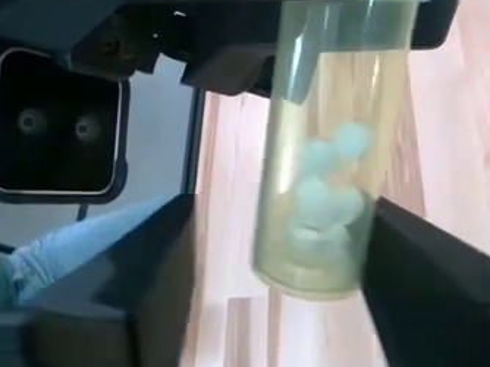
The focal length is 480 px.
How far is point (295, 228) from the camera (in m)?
0.093
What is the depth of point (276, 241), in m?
0.095
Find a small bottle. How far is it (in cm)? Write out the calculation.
Pixel: (345, 34)
Edges: (270, 102), (394, 132)
Apparent size = √((394 − 270)² + (132 − 102)²) = 128 px
Actual size ≈ 2.4 cm
Distance from the camera = focal length × actual size / apparent size = 480 × 2.4 / 128 = 9.0 cm
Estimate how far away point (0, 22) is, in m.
0.102
